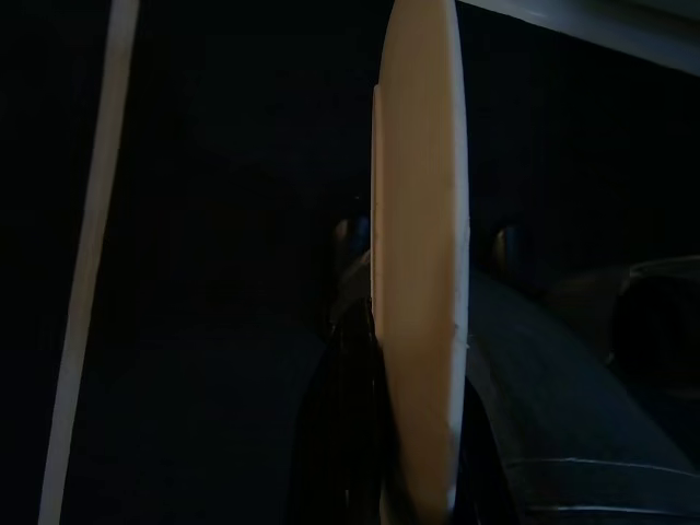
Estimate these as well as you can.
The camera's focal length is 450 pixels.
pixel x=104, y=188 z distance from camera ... 64.9 centimeters
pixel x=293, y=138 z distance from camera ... 66.4 centimeters
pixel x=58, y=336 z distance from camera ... 66.3 centimeters
